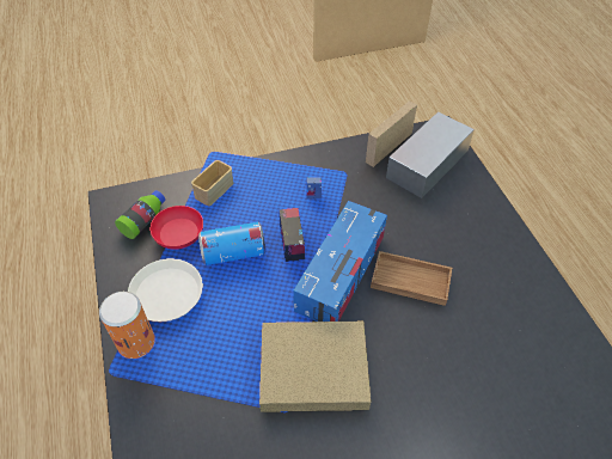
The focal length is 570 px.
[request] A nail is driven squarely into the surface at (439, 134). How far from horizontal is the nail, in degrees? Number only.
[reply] 90
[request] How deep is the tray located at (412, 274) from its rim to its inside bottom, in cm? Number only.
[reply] 1.6
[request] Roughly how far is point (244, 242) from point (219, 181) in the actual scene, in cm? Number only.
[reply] 18.4
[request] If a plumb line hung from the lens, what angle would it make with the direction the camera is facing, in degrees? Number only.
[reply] 39
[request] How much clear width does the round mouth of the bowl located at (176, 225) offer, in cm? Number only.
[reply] 10.3
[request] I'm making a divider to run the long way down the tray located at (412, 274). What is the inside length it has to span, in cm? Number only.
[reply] 13.6
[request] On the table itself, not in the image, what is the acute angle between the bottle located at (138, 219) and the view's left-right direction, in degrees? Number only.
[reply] 58
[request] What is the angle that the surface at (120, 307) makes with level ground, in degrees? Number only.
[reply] 0
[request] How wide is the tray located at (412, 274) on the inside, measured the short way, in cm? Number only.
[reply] 6.9
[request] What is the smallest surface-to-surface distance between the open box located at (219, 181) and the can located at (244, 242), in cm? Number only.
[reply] 10.4
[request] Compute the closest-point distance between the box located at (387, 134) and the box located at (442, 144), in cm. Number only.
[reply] 3.8
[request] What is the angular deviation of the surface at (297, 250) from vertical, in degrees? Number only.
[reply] 1
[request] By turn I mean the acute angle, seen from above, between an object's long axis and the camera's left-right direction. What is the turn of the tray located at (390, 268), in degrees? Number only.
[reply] 16
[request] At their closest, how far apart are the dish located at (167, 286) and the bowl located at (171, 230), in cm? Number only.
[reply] 2.4
